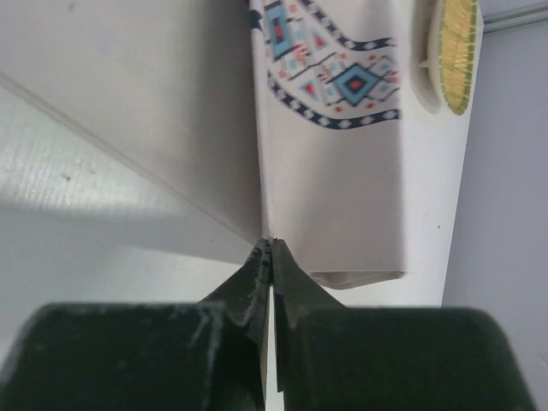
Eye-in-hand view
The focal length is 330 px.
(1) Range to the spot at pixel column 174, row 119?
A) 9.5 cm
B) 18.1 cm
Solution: B
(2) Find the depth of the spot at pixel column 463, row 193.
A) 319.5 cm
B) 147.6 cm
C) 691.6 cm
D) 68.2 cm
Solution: D
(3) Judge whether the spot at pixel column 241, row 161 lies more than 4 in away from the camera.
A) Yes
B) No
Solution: A
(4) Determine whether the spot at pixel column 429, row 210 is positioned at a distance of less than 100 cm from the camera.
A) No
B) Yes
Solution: B
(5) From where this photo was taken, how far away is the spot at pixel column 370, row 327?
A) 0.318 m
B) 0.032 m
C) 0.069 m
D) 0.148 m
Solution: B
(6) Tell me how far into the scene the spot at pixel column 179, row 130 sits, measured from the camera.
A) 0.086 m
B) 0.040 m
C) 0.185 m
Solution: C
